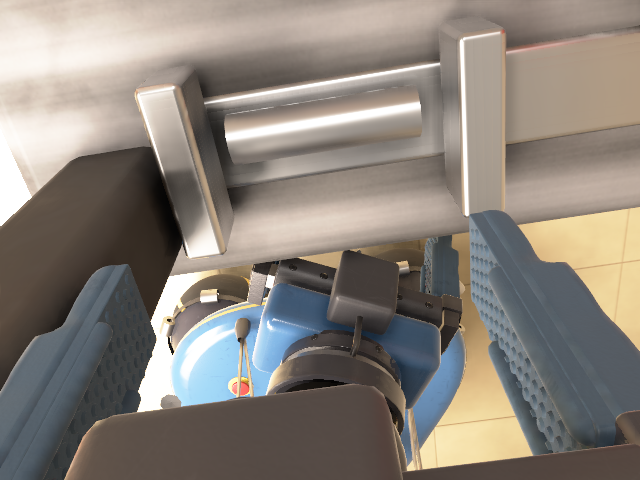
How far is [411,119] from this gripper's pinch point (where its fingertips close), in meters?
0.097

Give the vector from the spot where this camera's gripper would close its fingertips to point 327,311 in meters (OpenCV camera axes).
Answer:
(0.008, 0.025, 0.122)

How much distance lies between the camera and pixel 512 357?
0.123 metres

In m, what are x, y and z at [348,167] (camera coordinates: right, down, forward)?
(0.013, -0.034, 0.254)

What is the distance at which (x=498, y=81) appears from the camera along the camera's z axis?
0.657 feet

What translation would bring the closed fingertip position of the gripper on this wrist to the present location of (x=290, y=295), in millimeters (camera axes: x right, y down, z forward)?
(-11, 18, 129)

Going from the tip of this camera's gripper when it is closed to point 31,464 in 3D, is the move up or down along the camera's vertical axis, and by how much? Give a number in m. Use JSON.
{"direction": "down", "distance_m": 0.028}

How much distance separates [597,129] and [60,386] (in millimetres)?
239

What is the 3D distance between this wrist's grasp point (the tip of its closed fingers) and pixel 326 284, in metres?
0.142

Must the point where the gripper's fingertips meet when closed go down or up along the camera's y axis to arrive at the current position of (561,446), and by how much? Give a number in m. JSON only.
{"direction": "down", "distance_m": 0.026}

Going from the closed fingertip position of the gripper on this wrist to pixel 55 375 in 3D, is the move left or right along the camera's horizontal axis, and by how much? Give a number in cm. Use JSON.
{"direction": "left", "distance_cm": 5.1}

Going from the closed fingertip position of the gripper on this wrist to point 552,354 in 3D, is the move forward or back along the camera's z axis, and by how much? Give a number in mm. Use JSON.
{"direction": "back", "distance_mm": 59}

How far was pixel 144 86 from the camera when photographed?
7.91 inches

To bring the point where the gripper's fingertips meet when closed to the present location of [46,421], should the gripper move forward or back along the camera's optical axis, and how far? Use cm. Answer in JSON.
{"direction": "back", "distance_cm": 5.5}

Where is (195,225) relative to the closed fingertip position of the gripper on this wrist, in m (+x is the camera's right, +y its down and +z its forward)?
(-0.047, -0.017, 0.068)

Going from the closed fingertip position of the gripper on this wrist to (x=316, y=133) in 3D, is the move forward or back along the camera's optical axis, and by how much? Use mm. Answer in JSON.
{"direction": "forward", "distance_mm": 65}

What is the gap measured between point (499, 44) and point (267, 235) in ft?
0.449

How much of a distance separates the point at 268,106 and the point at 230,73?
0.069ft

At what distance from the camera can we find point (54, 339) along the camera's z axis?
0.408ft

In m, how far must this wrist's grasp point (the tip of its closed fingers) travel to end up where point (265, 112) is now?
0.095
